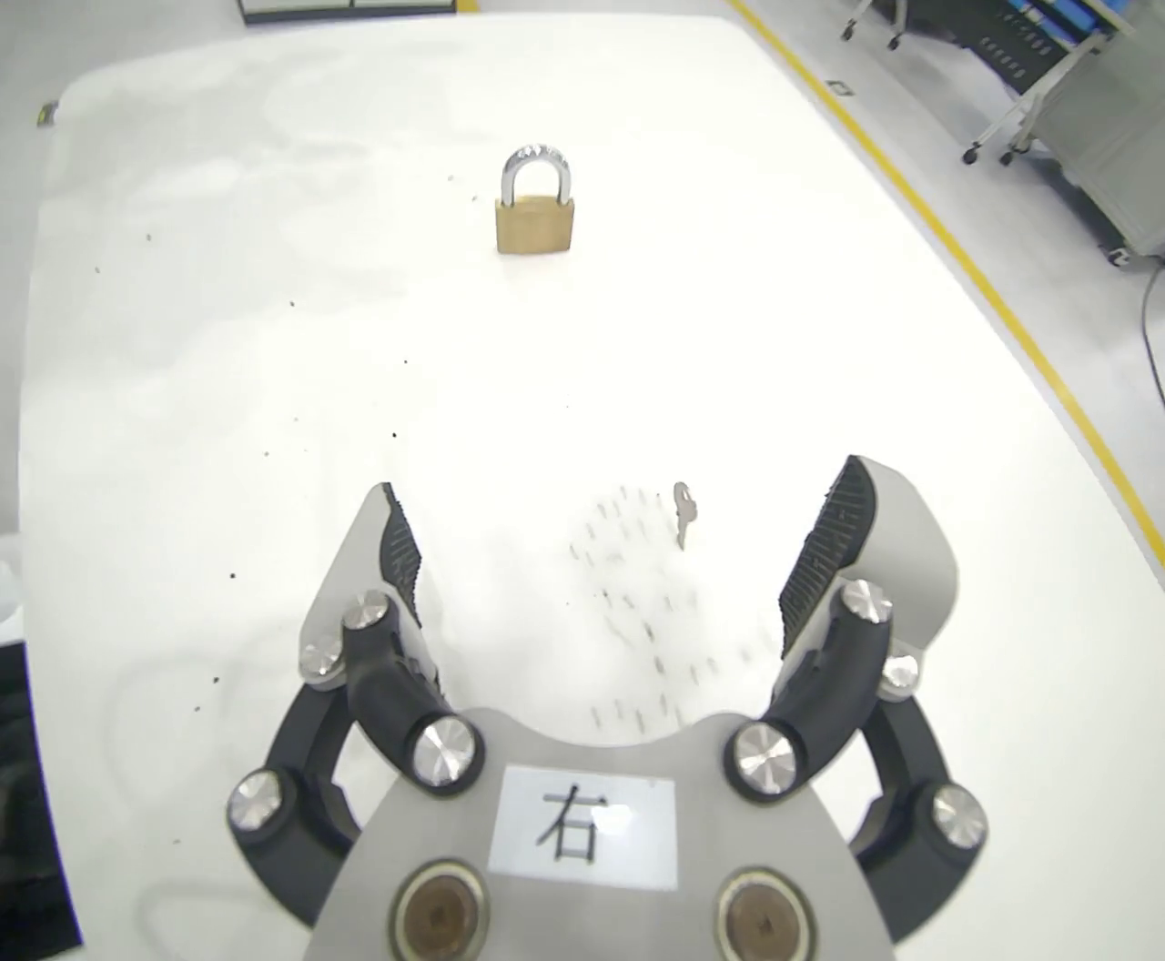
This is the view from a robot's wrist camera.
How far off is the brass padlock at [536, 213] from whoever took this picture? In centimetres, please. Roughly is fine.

About 24 cm.

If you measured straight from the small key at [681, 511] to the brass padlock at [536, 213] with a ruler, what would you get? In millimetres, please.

About 184 mm.

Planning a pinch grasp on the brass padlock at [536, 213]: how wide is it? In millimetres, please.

About 43 mm.

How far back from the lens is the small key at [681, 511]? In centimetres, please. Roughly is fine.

About 22 cm.

